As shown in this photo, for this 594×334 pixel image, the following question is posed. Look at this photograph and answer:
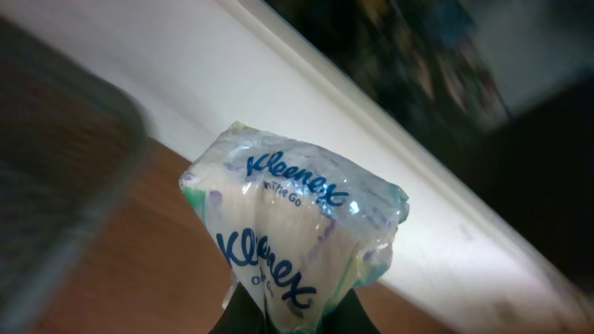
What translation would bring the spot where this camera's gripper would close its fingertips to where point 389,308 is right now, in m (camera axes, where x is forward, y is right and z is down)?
(0.827, 0.281, 0.399)

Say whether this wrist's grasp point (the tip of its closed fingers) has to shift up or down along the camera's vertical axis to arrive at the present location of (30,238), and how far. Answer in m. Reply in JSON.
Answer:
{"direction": "down", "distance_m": 0.074}

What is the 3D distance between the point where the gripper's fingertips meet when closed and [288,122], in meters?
0.51

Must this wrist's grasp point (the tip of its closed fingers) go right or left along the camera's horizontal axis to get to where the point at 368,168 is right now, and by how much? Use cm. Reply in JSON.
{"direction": "right", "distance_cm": 14.8}

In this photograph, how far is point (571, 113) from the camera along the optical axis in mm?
1473

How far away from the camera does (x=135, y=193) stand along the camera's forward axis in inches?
23.87

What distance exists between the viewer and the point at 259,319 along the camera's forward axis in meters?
0.06

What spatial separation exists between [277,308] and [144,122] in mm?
695

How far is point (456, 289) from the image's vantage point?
916mm

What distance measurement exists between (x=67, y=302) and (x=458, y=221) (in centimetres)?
77.2

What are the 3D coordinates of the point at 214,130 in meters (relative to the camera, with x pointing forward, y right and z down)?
(0.639, -0.177, -0.080)

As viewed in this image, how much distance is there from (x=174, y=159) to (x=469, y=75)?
2.22 meters

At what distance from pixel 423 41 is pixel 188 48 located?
2.11 metres

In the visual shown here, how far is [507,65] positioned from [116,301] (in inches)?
102.03

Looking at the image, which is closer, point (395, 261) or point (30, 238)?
point (30, 238)

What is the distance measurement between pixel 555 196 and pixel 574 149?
1.011ft

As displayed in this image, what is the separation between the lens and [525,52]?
2.04 m

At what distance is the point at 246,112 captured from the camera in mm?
591

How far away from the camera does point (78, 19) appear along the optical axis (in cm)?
51.7

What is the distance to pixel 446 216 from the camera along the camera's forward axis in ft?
2.28

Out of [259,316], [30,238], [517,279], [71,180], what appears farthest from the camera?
[517,279]

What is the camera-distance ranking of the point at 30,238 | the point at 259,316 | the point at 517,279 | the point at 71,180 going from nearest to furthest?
the point at 259,316, the point at 30,238, the point at 71,180, the point at 517,279

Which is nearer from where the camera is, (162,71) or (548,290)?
(162,71)

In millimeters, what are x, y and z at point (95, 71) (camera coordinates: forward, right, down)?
(589, -401, -190)

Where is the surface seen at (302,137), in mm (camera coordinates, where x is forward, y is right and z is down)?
(611, 8, -61)

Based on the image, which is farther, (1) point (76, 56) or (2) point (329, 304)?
(1) point (76, 56)

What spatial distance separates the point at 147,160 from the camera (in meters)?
0.66
